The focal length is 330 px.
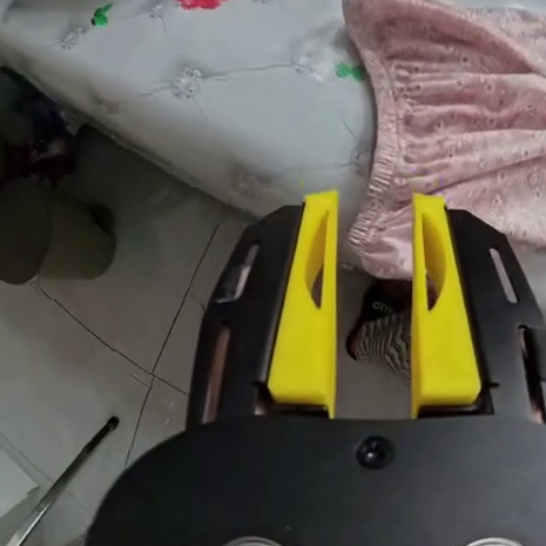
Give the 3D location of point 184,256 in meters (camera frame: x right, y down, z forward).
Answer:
(-0.292, -0.046, 1.105)

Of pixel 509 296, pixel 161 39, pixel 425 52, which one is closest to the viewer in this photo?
pixel 509 296

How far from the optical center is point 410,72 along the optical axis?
0.253 metres

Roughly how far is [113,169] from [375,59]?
3.769 feet

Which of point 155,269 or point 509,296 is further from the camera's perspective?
point 155,269

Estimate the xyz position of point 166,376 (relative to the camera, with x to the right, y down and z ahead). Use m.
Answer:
(-0.373, 0.352, 1.119)

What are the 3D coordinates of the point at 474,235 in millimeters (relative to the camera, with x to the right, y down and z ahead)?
(61, -10, 87)

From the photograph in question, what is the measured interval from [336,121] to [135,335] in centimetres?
107.4

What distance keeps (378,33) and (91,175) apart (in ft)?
4.018

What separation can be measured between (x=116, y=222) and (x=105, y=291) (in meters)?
0.241

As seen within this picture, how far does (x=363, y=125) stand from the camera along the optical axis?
26.3cm

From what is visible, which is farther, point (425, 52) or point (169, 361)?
point (169, 361)

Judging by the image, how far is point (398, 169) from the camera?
0.803 feet

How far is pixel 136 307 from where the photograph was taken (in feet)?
3.707

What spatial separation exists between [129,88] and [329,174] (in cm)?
22.2

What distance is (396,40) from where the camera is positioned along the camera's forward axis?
0.251 m

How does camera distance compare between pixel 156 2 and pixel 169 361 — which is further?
pixel 169 361

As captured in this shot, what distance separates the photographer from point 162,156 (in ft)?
1.092

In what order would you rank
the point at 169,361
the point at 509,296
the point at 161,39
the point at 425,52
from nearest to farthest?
1. the point at 509,296
2. the point at 425,52
3. the point at 161,39
4. the point at 169,361

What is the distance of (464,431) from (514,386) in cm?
1.9

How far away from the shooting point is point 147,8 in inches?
11.54

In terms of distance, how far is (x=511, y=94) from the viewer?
228mm

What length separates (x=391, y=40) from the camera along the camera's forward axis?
253 mm
